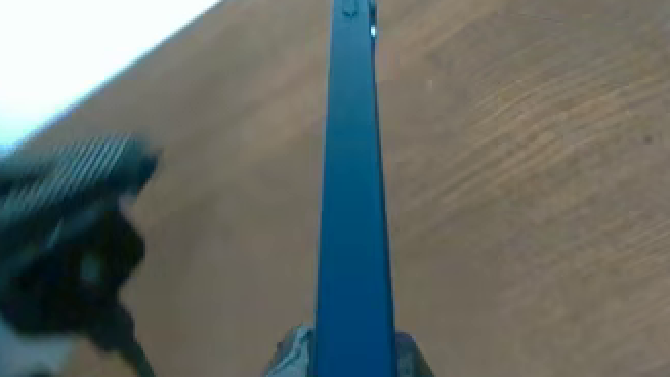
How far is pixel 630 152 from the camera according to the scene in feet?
1.141

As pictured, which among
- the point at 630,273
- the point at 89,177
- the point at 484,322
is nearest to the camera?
the point at 89,177

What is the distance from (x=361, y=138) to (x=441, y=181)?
0.987 feet

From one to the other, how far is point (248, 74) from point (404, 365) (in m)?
0.437

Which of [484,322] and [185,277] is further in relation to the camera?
[185,277]

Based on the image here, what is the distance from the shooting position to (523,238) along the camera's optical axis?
0.366 meters

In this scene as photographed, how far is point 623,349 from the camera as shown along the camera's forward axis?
0.328 m

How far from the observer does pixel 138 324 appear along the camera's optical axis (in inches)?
19.36

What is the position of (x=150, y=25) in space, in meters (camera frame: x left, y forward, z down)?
(0.149, 0.534, -0.133)

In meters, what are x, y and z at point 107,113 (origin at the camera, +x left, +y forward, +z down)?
(0.193, 0.569, -0.065)

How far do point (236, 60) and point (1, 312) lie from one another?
0.336 metres

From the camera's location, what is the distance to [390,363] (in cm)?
7.7

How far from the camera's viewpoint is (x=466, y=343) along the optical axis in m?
0.369

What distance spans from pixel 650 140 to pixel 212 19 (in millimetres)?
346

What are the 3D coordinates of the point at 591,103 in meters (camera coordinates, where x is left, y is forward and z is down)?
(-0.144, 0.365, -0.048)

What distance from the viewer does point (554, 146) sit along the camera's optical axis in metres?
0.369

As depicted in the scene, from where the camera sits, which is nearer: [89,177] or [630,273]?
[89,177]

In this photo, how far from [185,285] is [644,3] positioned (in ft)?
1.143

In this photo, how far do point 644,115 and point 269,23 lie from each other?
0.279 m

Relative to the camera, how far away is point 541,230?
36.2cm

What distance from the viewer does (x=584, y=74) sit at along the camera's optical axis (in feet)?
1.213

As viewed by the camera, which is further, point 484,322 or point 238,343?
point 238,343

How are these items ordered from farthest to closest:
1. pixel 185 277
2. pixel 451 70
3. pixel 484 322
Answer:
pixel 185 277 → pixel 451 70 → pixel 484 322
